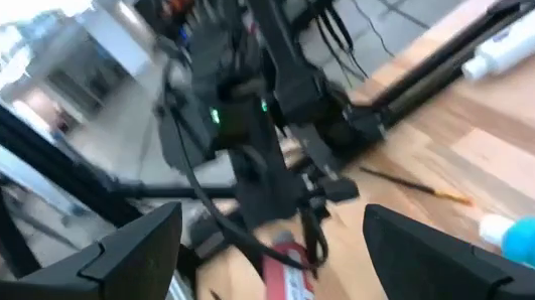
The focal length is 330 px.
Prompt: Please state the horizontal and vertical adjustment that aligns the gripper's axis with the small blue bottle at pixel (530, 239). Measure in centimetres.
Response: You'd move 23.2 cm right and 10.3 cm down.

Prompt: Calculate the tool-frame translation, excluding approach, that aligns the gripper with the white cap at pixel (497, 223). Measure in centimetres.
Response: Move the gripper 23.1 cm right and 10.9 cm down.

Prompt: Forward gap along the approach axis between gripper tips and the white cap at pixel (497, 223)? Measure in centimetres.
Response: Roughly 17.3 cm.

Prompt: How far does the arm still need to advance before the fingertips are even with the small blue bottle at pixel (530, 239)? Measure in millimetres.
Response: 139 mm from the fingertips.

